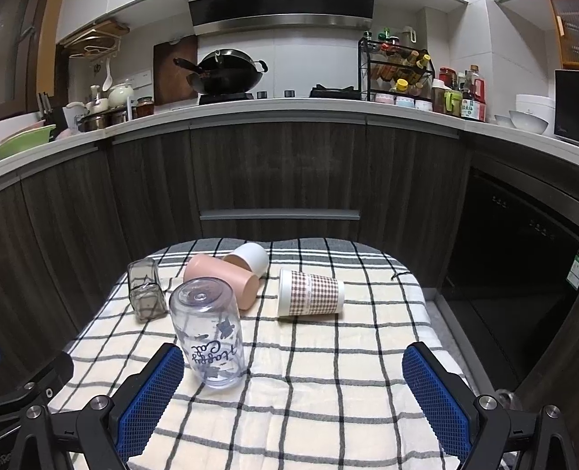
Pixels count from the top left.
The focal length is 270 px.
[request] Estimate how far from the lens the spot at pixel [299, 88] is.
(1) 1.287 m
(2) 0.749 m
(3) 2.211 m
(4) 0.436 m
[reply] 1
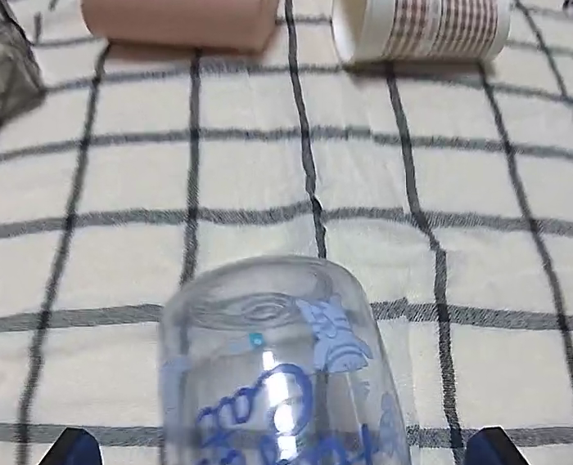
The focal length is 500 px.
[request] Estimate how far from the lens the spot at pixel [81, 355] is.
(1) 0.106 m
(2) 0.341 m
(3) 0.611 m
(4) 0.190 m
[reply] 4
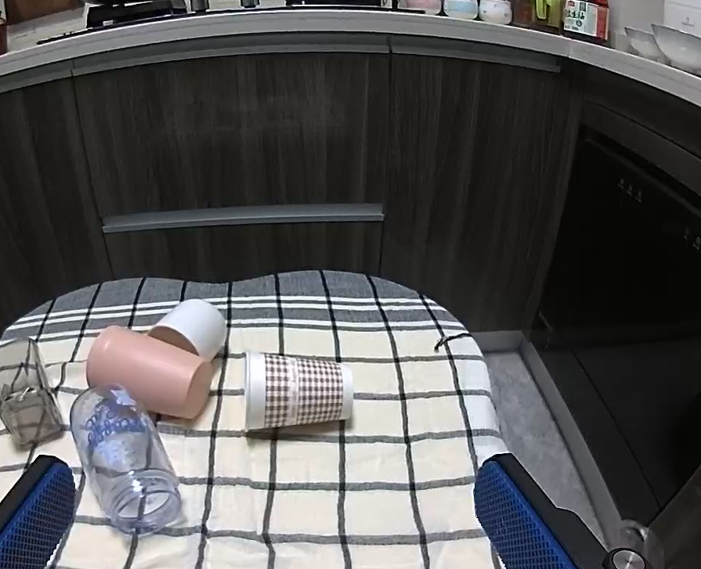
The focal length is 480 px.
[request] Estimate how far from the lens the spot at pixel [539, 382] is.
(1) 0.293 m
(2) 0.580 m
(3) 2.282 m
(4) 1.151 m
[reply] 4
